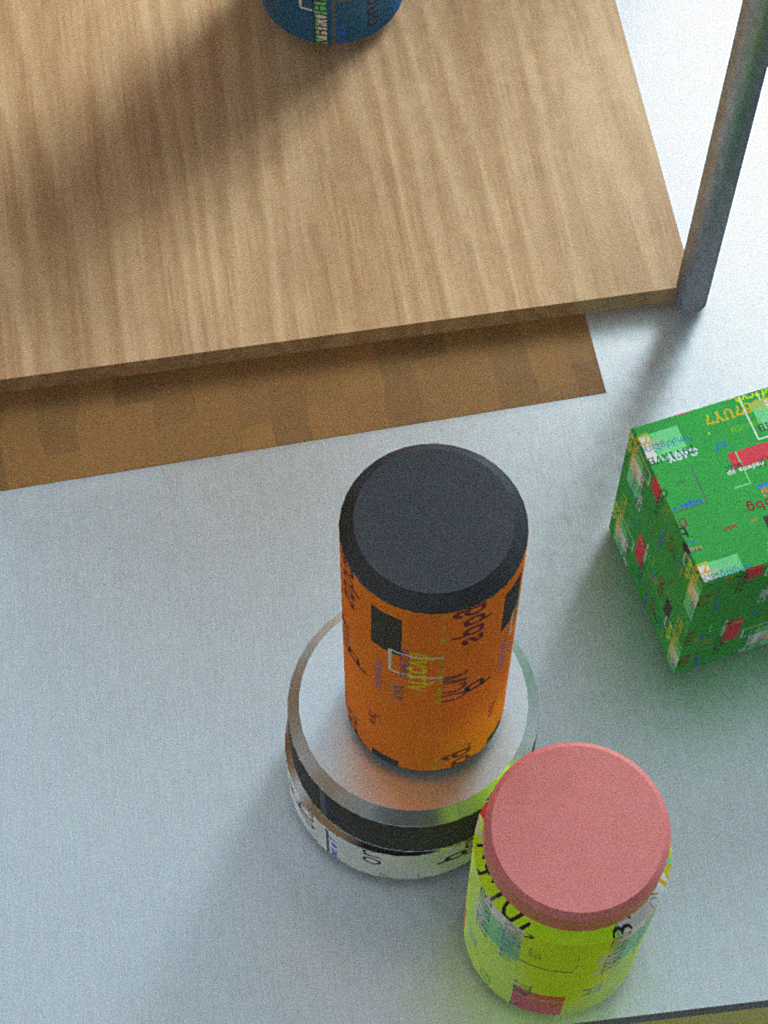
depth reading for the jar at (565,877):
0.618 meters
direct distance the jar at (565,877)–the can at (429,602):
0.110 meters
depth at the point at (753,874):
0.736 meters
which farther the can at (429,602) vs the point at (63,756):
The point at (63,756)
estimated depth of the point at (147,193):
0.858 meters
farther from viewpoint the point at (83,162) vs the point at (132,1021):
The point at (83,162)
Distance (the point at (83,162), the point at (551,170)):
0.196 meters
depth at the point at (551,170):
0.864 meters
